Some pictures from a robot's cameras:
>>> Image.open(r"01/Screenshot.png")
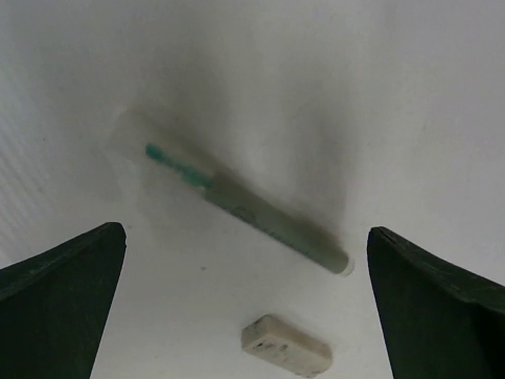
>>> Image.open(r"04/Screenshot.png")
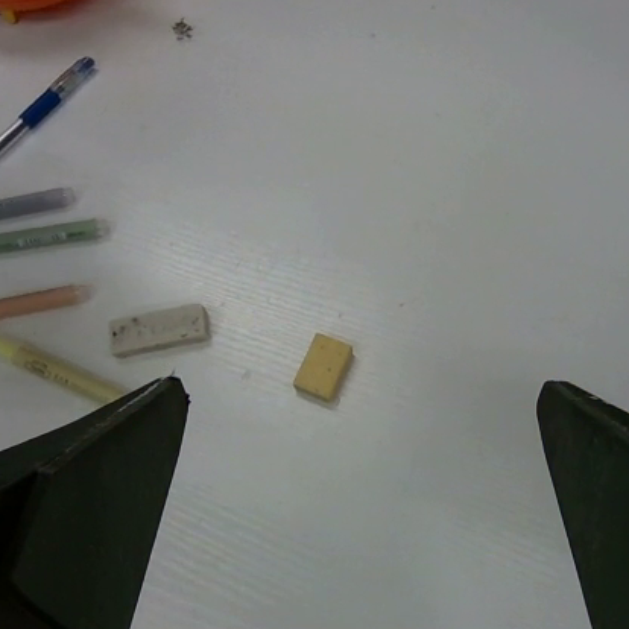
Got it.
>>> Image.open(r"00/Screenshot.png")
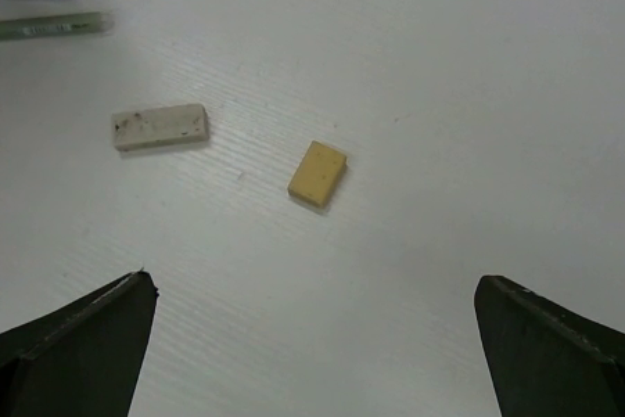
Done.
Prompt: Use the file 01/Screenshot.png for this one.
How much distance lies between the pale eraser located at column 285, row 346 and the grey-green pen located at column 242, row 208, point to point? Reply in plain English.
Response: My estimate is 0.093 meters.

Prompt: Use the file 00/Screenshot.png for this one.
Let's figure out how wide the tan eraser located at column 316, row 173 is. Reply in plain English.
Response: 0.025 meters or so.

